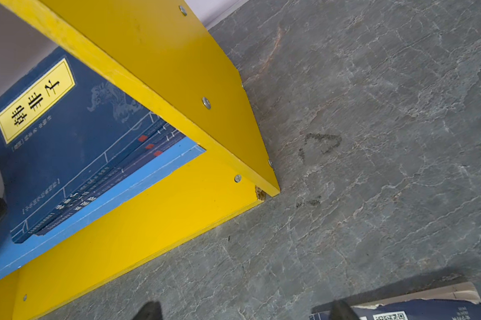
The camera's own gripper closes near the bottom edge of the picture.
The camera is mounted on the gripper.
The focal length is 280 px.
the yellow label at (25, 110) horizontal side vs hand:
left
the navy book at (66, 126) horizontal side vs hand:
left
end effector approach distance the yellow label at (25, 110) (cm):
19.3
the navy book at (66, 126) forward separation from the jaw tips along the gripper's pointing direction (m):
0.166
